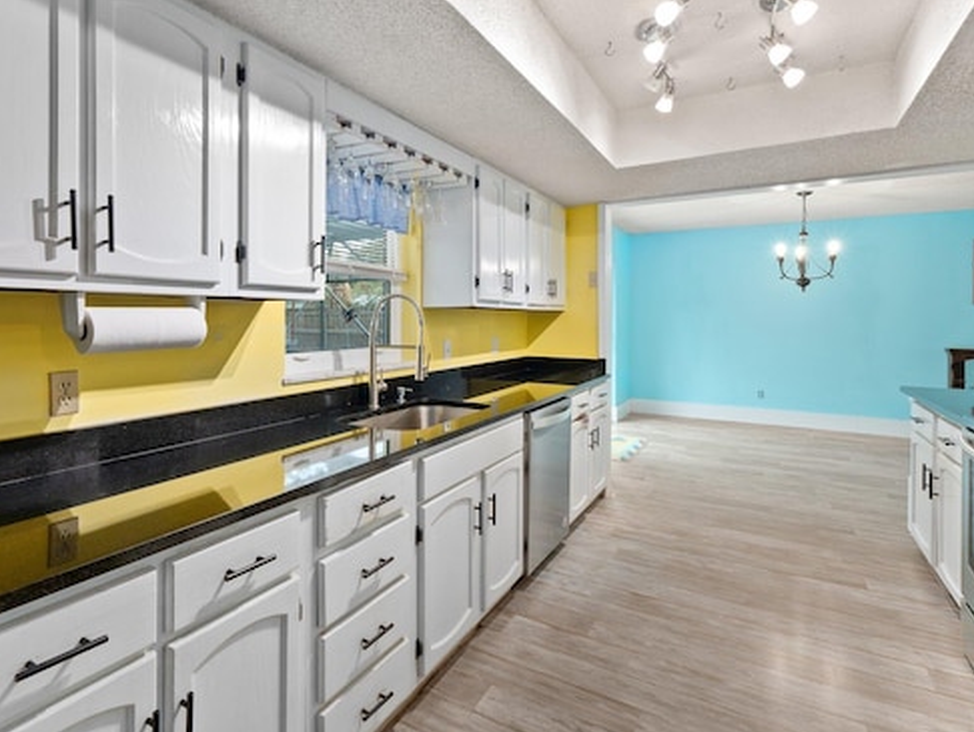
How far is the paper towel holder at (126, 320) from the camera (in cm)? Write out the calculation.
Opposite edges: (62, 323), (207, 323)
Real size ≈ 36.4 cm
Size in the image = 207 - 62 = 145 px
Focal length ≈ 550 px
Depth = focal length · real size / size in the image = 550 · 36.4 / 145 = 138.1 cm
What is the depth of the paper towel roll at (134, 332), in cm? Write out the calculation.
Opposite edges: (82, 331), (207, 325)
Real size ≈ 33.8 cm
Size in the image = √((207 - 82)² + (331 - 325)²) = 125 px
Depth = focal length · real size / size in the image = 550 · 33.8 / 125 = 148.7 cm
